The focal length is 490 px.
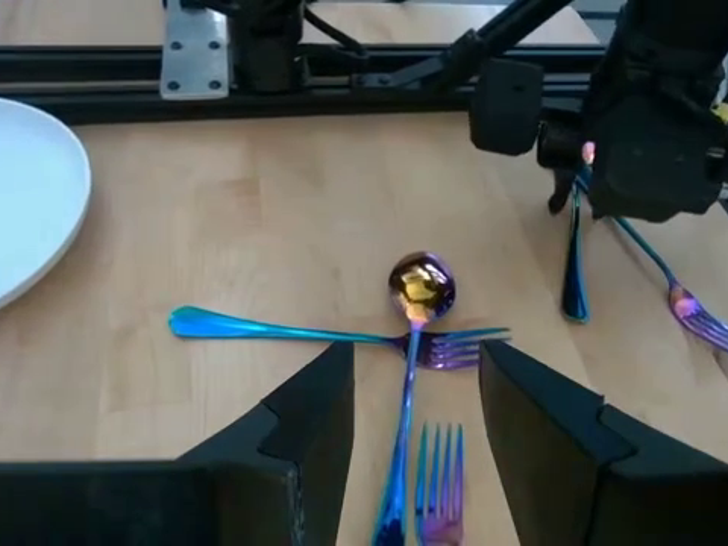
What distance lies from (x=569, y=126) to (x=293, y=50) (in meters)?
0.21

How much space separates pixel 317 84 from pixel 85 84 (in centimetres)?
18.3

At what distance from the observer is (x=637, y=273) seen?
0.35 meters

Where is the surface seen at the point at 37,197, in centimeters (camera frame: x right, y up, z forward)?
(-21.3, 4.9, 32.6)

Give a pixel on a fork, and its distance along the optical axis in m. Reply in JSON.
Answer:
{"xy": [440, 470], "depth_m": 0.259}

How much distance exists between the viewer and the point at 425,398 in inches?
11.12

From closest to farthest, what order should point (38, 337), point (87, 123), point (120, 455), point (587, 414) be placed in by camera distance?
1. point (587, 414)
2. point (120, 455)
3. point (38, 337)
4. point (87, 123)

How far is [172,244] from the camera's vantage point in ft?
1.08

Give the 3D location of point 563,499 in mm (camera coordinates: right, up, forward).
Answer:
(29, -32, 68)

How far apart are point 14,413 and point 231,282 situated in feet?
0.43

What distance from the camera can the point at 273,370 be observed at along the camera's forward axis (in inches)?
11.24

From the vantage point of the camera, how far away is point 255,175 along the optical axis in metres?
0.37

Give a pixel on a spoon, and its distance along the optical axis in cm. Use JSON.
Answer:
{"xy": [410, 364], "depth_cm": 28.8}

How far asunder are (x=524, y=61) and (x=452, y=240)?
0.731 feet

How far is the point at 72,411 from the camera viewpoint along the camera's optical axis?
26.4 cm

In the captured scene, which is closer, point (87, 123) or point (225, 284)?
point (225, 284)

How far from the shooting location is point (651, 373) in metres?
0.30

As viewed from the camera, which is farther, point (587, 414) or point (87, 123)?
point (87, 123)

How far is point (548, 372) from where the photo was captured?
0.09 metres
